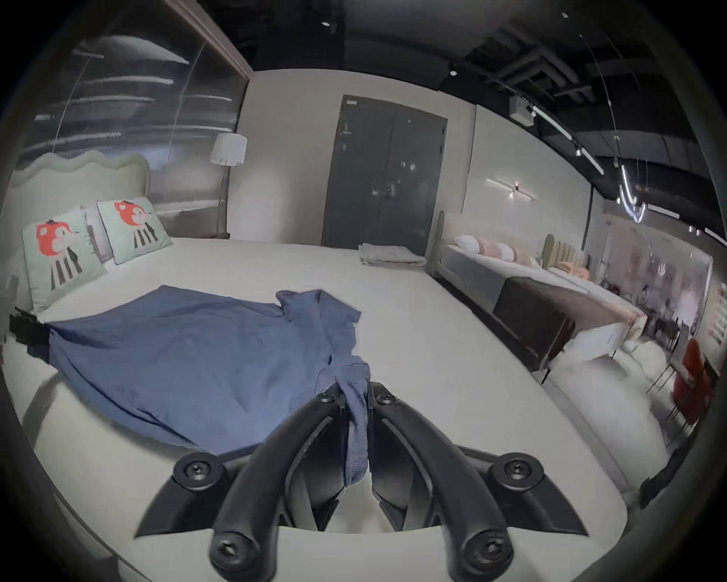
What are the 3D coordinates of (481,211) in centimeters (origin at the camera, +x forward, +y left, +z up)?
(273.5, -174.9, 118.8)

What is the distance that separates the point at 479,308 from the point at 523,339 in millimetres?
658

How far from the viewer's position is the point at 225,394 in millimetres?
210

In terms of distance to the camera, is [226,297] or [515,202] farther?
[515,202]

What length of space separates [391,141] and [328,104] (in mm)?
976

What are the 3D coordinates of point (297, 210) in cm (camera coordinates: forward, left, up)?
(253.8, 85.0, 104.5)

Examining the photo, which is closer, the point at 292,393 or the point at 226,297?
the point at 292,393

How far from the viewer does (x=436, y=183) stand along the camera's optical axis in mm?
2573

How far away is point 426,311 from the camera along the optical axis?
58.6cm

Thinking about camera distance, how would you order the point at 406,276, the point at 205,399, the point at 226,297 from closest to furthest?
1. the point at 205,399
2. the point at 226,297
3. the point at 406,276

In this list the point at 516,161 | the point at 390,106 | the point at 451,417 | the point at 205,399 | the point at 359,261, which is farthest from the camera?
the point at 516,161

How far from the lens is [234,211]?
2.413 meters

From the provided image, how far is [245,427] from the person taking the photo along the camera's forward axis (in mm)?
181

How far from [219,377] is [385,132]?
300.5cm

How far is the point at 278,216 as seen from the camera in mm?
2536

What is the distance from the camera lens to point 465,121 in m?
2.222

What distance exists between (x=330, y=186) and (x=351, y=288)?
227.7 centimetres

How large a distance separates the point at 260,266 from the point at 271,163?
2305mm

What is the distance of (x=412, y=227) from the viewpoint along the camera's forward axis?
278.1 centimetres

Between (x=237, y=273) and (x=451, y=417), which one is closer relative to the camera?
(x=451, y=417)

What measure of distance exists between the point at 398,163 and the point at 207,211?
7.906 feet

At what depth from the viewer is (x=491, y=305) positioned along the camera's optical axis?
1594 millimetres

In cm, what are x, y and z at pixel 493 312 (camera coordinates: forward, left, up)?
(154.8, -106.1, -17.0)
